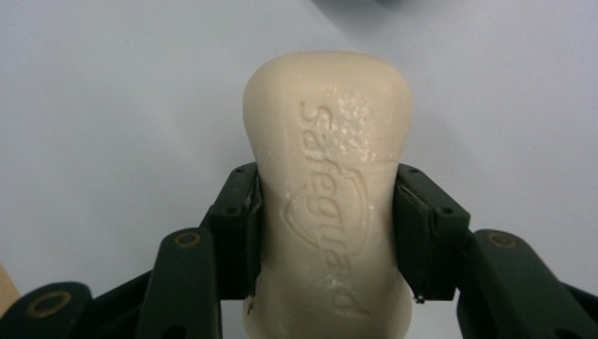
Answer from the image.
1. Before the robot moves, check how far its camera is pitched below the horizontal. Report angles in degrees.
approximately 81 degrees
